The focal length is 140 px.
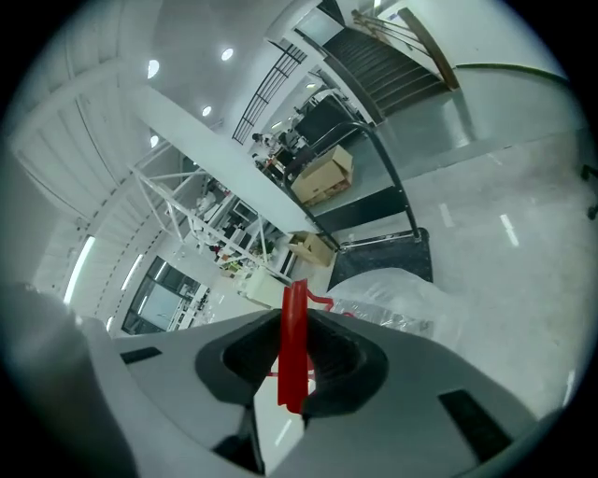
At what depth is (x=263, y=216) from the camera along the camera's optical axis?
141.9 cm

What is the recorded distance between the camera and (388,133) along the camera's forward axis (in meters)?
1.272

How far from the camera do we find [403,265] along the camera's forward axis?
61.8 centimetres

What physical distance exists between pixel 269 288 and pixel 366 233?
100.9 cm

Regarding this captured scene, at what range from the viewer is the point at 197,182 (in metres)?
1.292

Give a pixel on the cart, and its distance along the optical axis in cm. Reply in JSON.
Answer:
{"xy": [403, 249], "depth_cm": 65.8}

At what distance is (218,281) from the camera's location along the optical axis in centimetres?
484.8

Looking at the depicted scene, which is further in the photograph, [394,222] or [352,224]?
[394,222]

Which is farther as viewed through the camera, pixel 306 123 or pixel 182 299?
pixel 182 299

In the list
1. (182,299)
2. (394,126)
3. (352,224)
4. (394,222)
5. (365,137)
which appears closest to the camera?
(352,224)

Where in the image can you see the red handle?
(293, 355)

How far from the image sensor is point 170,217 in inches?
80.37

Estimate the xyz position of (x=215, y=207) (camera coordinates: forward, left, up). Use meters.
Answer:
(1.224, 0.767, 0.327)

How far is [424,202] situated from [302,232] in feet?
3.286

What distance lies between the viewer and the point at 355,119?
1.591m

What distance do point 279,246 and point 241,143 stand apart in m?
8.026

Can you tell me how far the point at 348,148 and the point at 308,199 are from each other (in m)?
1.201

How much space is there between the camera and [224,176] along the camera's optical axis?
1.134m

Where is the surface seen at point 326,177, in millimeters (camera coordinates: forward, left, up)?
(1201, -277, 581)
